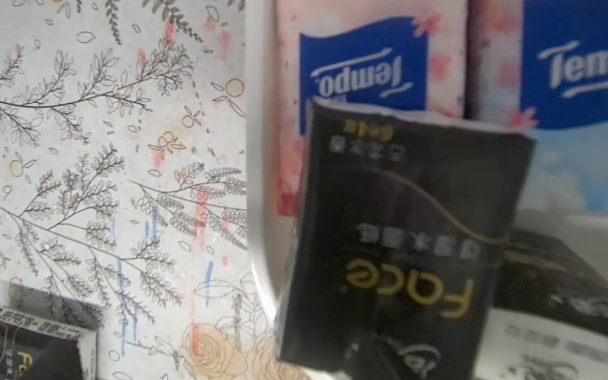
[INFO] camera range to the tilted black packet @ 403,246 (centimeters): 9.7
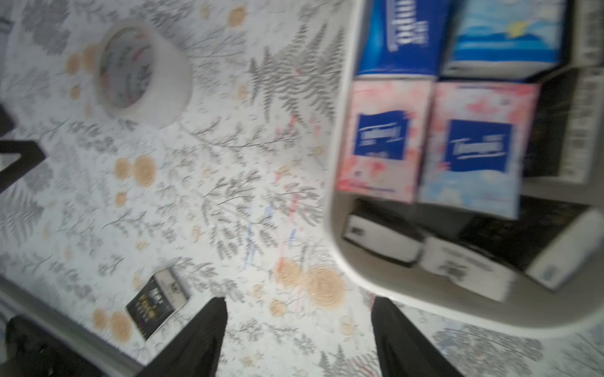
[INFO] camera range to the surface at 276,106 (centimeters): 22.7
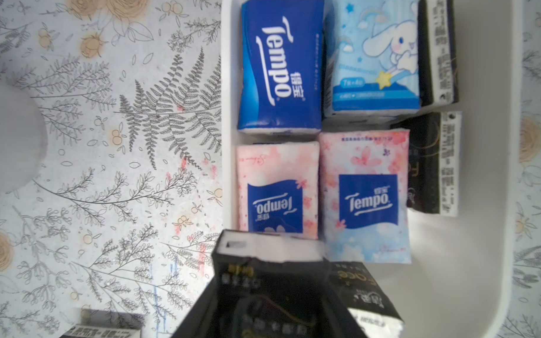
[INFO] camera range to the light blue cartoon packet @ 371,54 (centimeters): 11.1
